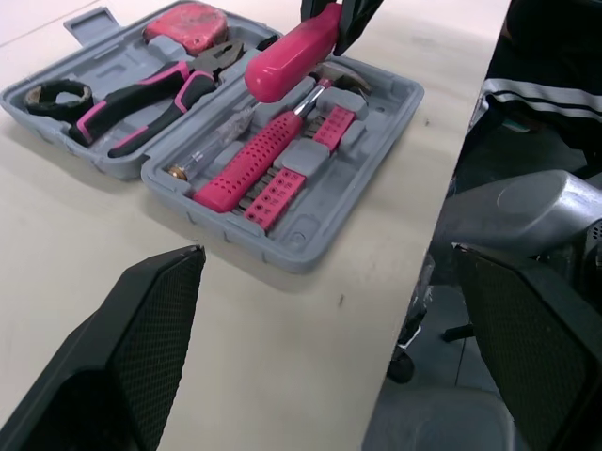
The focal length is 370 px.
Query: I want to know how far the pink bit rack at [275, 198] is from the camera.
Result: 20.9 centimeters
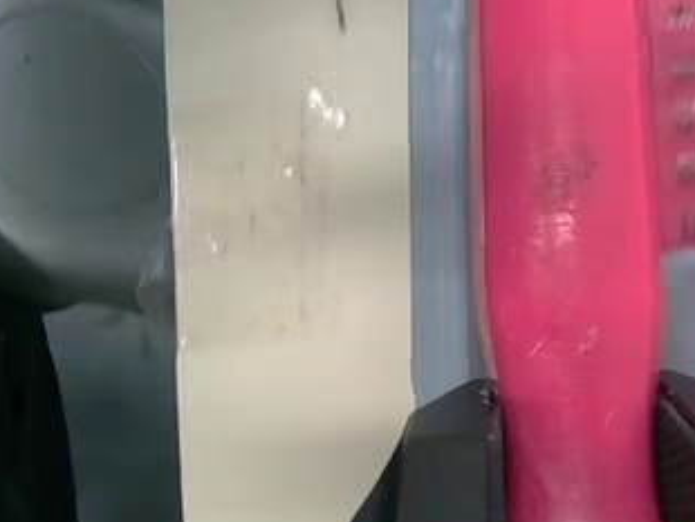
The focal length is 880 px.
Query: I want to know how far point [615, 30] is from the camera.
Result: 9.9 centimeters
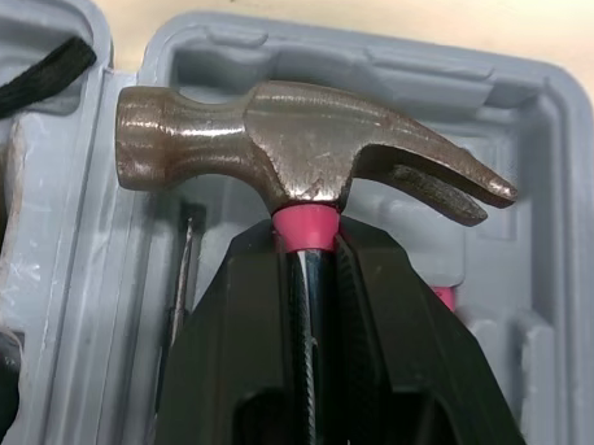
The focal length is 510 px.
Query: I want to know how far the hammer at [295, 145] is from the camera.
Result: 9.3 centimeters
